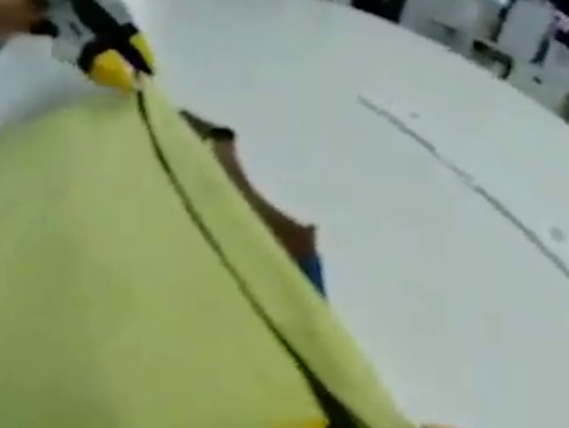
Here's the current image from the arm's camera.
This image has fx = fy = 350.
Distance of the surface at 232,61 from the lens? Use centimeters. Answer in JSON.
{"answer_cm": 39.9}
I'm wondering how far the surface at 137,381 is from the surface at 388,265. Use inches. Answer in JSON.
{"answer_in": 5.3}
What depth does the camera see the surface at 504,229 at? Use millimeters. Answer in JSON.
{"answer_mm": 207}
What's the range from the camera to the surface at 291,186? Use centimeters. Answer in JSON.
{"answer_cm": 21.8}
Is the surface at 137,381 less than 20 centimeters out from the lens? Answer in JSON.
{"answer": true}
